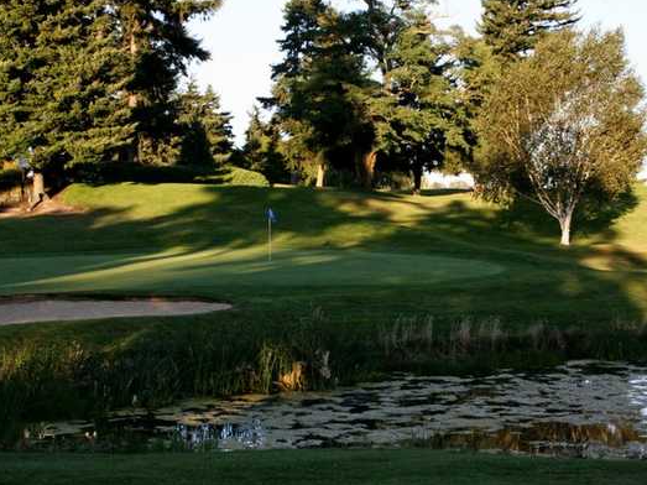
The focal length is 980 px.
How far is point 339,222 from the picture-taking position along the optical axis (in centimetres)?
5201

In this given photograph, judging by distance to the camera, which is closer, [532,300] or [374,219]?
[532,300]

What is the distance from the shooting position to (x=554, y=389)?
55.0ft

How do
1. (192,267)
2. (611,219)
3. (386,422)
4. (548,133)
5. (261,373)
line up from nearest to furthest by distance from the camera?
(386,422) < (261,373) < (192,267) < (548,133) < (611,219)

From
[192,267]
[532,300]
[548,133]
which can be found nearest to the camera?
[532,300]

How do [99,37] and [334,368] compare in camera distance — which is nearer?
[334,368]

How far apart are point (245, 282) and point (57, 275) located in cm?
652

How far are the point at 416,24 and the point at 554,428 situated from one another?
200ft

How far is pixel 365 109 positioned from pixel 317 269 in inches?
1637

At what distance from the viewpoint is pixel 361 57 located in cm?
7042

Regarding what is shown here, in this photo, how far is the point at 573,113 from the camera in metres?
50.0

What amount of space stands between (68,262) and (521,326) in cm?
1675

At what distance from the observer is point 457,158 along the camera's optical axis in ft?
247

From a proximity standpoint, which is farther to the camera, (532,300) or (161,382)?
(532,300)

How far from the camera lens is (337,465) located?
345 inches

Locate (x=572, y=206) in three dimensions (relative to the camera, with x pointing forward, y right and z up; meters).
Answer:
(51.25, 13.01, 1.91)

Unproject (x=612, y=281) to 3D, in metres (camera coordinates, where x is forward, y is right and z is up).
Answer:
(28.01, 8.27, -1.11)

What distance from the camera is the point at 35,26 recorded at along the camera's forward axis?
55.3 meters

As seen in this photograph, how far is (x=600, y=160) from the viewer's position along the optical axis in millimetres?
49310

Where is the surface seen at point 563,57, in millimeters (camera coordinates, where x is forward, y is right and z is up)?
(50423, 12361, 9527)

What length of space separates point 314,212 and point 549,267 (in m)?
23.0

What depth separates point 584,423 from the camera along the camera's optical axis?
14042mm

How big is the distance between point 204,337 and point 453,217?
4321cm
